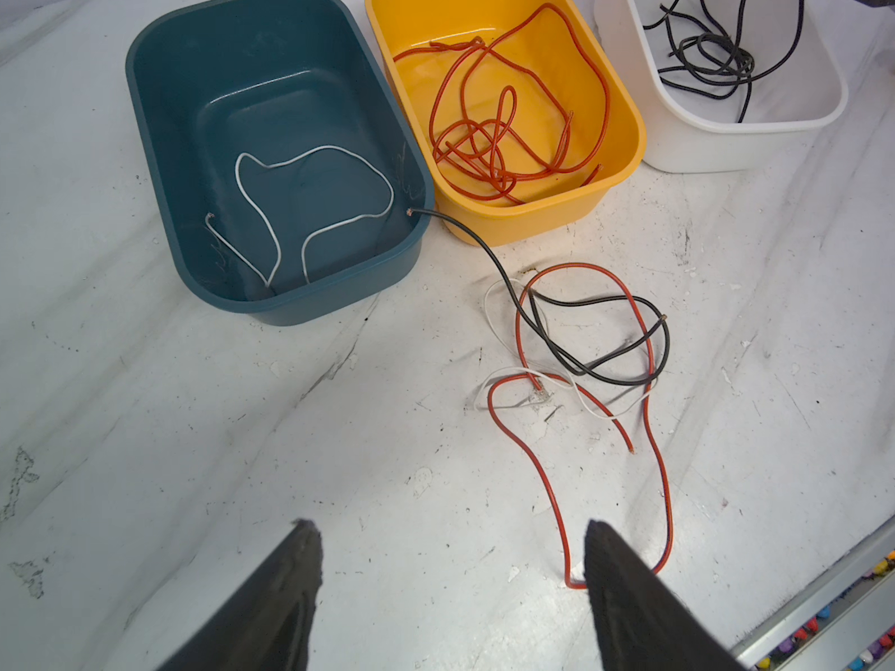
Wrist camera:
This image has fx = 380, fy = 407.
[request] To end up at the white tub located at (x=697, y=139), should the teal plastic tub located at (x=255, y=76) be nudged left or right?
[reply] Right
[request] Is the yellow plastic tub located at (x=409, y=22) to the right of the teal plastic tub located at (x=255, y=76) or to the left of it, in the image?
[reply] Right
[request] in the photo, does the yellow plastic tub located at (x=409, y=22) have to go down or up to get to the white tub located at (x=697, y=139)?
[reply] Down
